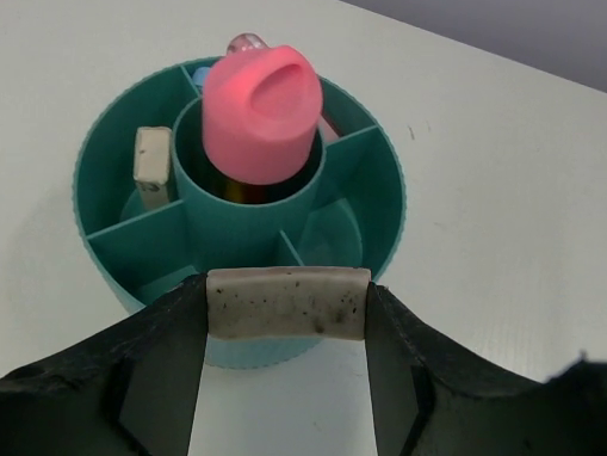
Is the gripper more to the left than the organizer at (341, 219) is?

yes

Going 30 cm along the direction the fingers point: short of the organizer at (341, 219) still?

no

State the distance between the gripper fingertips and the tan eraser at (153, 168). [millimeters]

roughly 106 mm

